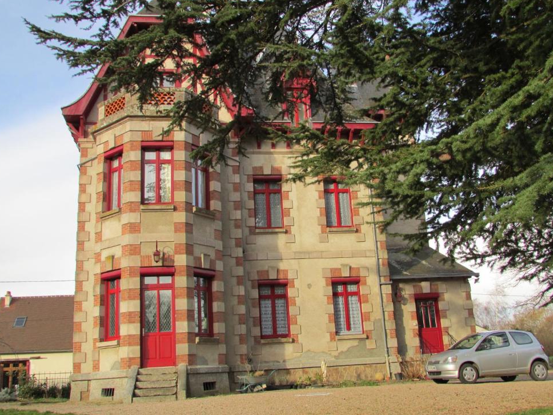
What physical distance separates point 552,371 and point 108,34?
17.4 meters

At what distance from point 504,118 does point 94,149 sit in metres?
13.8

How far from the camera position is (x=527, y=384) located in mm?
12755

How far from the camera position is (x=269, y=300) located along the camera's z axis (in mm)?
18119

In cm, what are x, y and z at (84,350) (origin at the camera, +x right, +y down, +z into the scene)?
(-517, 386, 1644)

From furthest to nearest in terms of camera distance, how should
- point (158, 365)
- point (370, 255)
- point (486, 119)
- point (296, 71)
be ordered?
1. point (370, 255)
2. point (158, 365)
3. point (296, 71)
4. point (486, 119)

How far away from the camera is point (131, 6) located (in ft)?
26.3

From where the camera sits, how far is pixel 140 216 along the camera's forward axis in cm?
1590

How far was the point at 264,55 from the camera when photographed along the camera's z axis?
919cm

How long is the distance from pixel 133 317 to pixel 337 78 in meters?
8.81

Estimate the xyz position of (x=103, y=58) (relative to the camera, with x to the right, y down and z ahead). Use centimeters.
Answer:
(-221, -190, 775)

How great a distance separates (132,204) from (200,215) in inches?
74.2

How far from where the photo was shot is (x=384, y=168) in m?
7.45

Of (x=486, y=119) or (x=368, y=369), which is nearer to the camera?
(x=486, y=119)

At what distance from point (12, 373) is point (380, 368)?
2203cm

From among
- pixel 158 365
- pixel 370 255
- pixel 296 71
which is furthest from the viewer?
pixel 370 255

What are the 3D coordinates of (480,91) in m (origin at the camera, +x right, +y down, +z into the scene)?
(2.77, -1.57, 8.29)

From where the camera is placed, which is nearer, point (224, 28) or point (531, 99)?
point (531, 99)

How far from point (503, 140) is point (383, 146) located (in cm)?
189

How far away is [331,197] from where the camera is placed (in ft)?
63.6

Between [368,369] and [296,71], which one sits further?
[368,369]

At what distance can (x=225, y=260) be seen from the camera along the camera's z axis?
1758cm

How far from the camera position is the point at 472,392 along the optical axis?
1127cm
